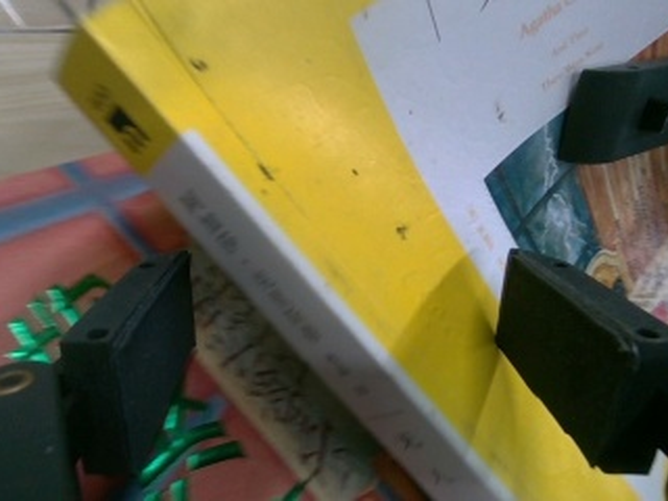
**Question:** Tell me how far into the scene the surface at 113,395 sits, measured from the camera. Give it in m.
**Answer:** 0.060 m

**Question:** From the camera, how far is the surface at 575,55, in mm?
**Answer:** 121 mm

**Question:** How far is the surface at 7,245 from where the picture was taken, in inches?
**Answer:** 3.6 in

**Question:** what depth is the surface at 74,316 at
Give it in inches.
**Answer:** 3.6 in

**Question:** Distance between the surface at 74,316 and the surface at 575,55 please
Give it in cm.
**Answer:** 13.6 cm

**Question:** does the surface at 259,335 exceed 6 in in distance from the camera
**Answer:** no

